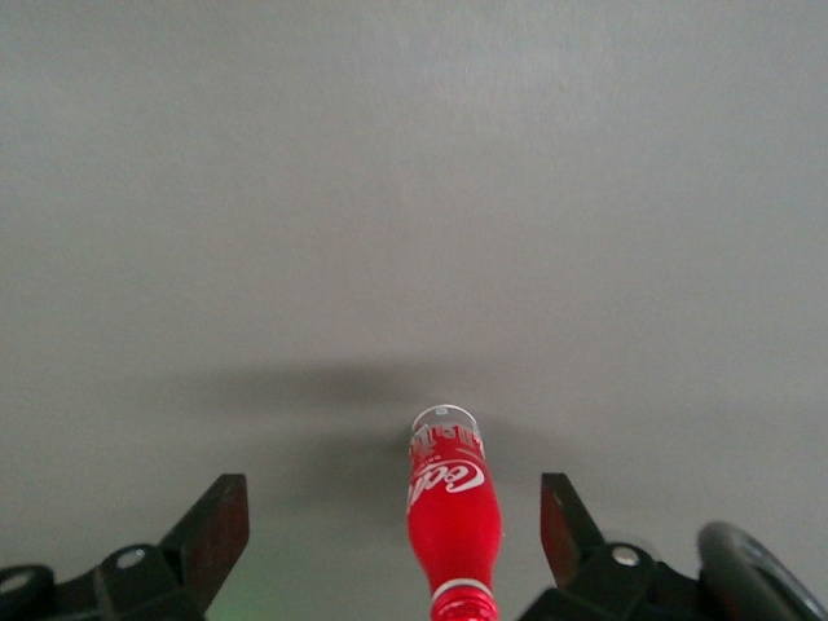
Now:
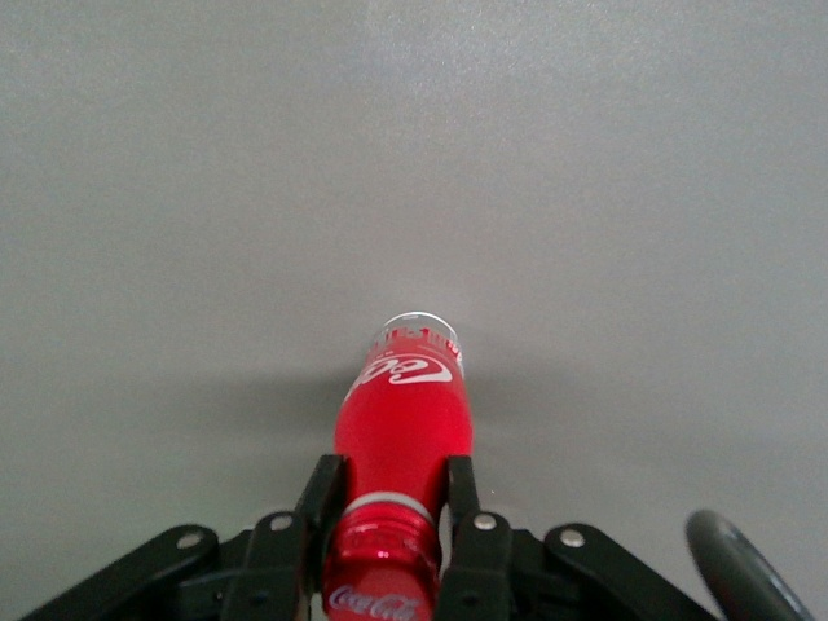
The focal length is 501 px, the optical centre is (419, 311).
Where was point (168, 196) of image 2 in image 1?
[248, 324]
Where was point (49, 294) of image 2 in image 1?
[151, 400]
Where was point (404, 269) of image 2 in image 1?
[432, 374]
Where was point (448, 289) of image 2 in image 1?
[466, 387]
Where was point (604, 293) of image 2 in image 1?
[585, 386]
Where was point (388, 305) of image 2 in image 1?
[421, 401]
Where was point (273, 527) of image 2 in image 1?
on the gripper
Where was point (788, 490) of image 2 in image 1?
[728, 525]
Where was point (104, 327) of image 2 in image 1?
[195, 425]
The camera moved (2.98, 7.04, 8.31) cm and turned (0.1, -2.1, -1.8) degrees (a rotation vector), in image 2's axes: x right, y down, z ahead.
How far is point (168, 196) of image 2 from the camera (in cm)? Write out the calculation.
Same point in image 1: (248, 324)
Lens distortion: small
With the camera's turn undone = (248, 324) rotated by (-0.1, 2.1, 1.8) degrees = (268, 320)
Shift in y = 320 − 196 = 124 px
Pixels from centre = 320 − 311 = 9 px
Depth = (focal length × move down − pixels from centre × move ahead) ÷ shift = (501 × 7.04 − 9 × 8.31) ÷ 124 = (3527.04 − 74.79) ÷ 124 = 3452.25 ÷ 124 = 27.8 cm
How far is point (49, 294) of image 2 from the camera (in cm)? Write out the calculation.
Same point in image 1: (151, 400)
Lens distortion: small
With the camera's turn undone = (151, 400) rotated by (-0.1, 2.1, 1.8) degrees = (171, 391)
Shift in x = 171 − 49 = 122 px
Pixels from centre = 171 − 419 = -248 px
Depth = (focal length × move right − pixels from centre × move ahead) ÷ shift = (501 × 2.98 − (-248) × 8.31) ÷ 122 = (1492.98 − (-2060.88)) ÷ 122 = 3553.86 ÷ 122 = 29.1 cm
